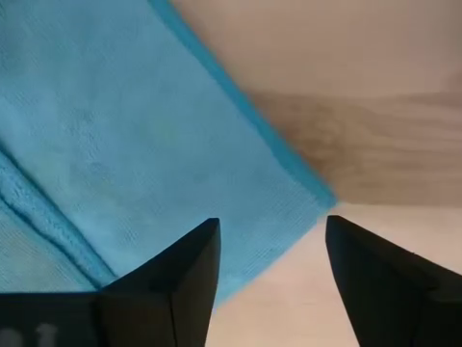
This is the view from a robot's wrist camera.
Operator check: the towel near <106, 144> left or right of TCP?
Left, no doubt.

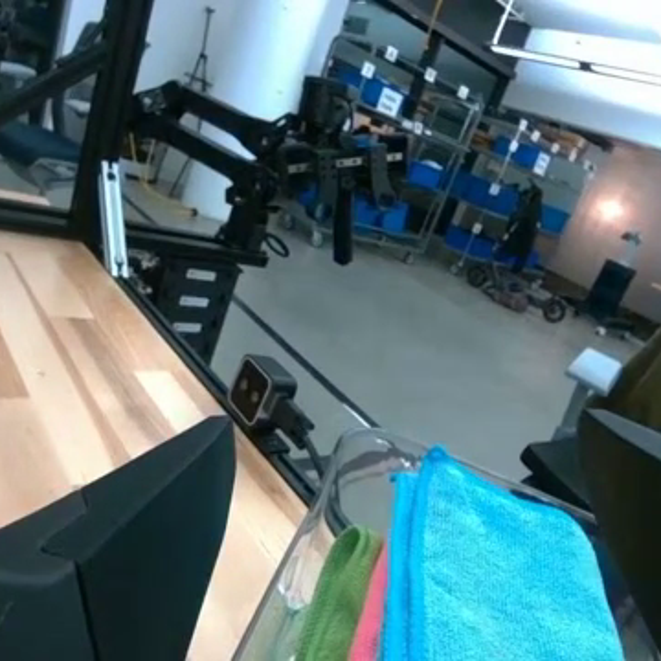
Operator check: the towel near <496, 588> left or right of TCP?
Right, no doubt.

